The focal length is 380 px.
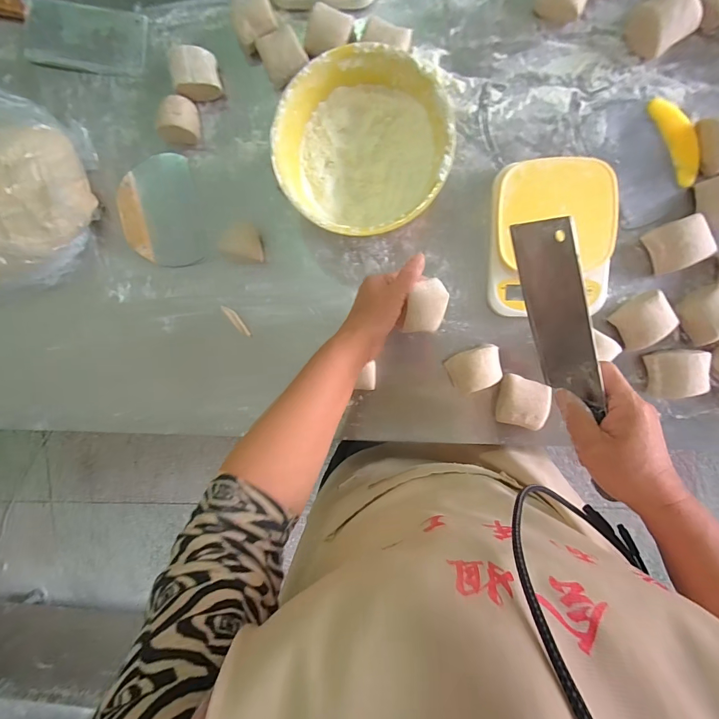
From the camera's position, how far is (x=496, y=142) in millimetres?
505

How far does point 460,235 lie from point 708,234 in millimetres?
291

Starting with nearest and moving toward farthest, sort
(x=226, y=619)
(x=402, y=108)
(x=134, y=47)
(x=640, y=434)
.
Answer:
1. (x=226, y=619)
2. (x=640, y=434)
3. (x=402, y=108)
4. (x=134, y=47)

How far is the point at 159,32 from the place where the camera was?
0.530m

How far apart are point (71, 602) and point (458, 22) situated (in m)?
2.109

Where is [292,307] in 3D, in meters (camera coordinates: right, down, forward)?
(-0.098, -0.076, 0.549)

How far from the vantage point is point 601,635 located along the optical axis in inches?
6.96

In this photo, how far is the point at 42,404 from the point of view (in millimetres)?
629

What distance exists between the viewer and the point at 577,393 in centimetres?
36.9

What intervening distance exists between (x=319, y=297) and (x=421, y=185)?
0.657 feet

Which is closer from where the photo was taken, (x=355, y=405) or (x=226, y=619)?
(x=226, y=619)

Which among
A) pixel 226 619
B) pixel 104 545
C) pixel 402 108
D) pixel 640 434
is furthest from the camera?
pixel 104 545

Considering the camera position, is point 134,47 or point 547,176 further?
point 134,47

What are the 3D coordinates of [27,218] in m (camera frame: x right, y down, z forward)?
(-0.436, -0.185, 0.495)

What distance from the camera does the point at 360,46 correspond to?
1.389 feet

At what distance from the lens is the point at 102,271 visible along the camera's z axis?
1.876ft

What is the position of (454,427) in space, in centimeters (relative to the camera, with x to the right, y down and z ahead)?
(14.1, 10.1, 56.0)

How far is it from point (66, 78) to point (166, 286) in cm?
33.1

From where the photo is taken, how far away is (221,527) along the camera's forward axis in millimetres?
299

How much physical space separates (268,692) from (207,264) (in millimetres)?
509

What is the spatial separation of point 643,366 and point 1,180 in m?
0.859

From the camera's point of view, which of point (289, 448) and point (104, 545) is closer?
point (289, 448)

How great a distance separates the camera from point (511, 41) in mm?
485
